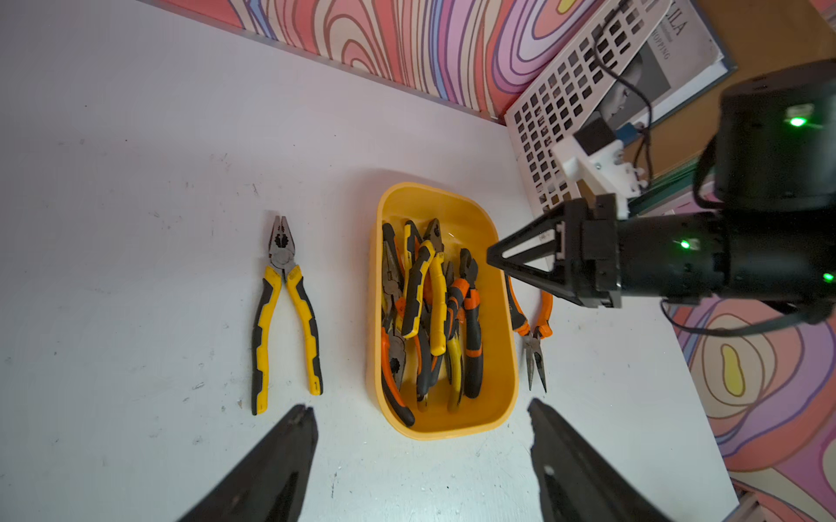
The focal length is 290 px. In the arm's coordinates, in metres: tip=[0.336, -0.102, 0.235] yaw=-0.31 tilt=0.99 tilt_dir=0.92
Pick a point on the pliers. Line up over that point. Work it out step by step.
Pliers: at (283, 269)
Spot straight below the gripper: (311, 410)
Offset right in the picture ~ -0.048 m
Offset up in the picture ~ 0.119 m
Picture right, in the arm's axes = (cos(yaw), sin(yaw)) = (cos(-0.31), sin(-0.31)) = (0.952, -0.305)
Picture up, in the arm's axes = (-sin(yaw), cos(yaw)) = (0.305, 0.952)
Move = offset right * picture right + offset up * picture up = -0.048 * (0.952, -0.305) + 0.119 * (0.305, 0.952) = (-0.009, 0.128) m
Goal = tip + move = (0.336, -0.102) + (-0.009, 0.128) = (0.327, 0.026) m
Distance to move = sqrt((-0.009)**2 + 0.128**2) = 0.128 m
Already lined up (within 0.02 m)? 0.128 >= 0.02, so no
